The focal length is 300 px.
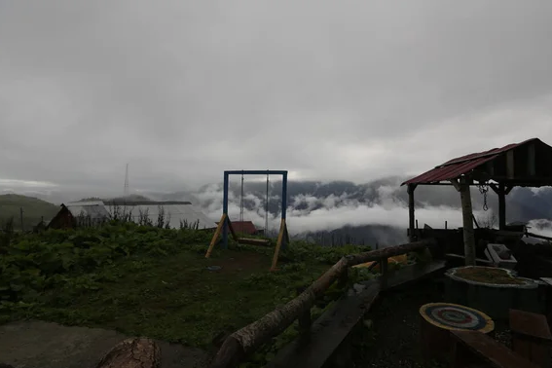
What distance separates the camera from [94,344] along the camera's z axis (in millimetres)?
4080

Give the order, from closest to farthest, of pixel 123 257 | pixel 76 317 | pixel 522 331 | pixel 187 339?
pixel 522 331, pixel 187 339, pixel 76 317, pixel 123 257

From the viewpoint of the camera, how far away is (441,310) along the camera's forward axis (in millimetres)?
4176

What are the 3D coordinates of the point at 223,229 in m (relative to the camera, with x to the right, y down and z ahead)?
(-1.85, 1.61, 10.55)

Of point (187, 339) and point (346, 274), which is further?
point (346, 274)

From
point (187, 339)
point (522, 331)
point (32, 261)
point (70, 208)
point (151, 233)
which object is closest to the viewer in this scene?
point (522, 331)

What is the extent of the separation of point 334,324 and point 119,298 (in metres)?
4.17

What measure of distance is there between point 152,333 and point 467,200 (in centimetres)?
707

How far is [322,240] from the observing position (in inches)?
632

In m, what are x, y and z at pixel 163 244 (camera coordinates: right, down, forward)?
(-3.67, 1.99, 9.77)

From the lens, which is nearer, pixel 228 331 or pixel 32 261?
pixel 228 331

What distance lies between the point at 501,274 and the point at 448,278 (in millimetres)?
1012

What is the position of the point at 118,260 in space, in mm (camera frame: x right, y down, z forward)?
(-4372, 2130, 8327)

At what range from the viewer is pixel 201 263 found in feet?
28.5

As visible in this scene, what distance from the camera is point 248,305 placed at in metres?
5.62

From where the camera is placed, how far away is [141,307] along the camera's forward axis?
215 inches

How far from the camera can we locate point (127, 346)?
2.09 meters

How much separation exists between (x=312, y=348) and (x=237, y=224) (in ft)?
123

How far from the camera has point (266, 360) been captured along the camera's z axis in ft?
11.3

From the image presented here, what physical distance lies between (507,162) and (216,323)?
756 cm

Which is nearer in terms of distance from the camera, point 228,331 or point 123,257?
point 228,331

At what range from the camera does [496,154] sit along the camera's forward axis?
719cm

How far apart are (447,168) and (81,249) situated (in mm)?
10657
